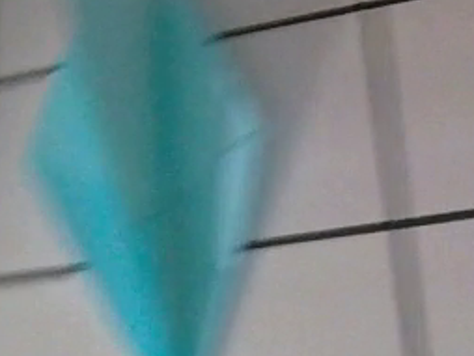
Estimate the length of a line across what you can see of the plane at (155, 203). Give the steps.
True size ≈ 9.6 cm
Edge pixels: (75, 247), (267, 143)
Size in the image = √((267 − 75)² + (247 − 143)²) = 218 px
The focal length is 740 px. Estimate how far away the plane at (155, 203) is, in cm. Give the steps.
Distance from the camera = focal length × true size / size in the image = 740 × 9.6 / 218 = 32.6 cm
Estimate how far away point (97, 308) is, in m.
0.323
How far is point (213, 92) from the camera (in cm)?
32.7
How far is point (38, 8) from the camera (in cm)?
37.4
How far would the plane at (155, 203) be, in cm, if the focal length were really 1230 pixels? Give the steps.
Distance from the camera = focal length × true size / size in the image = 1230 × 9.6 / 218 = 54.2 cm
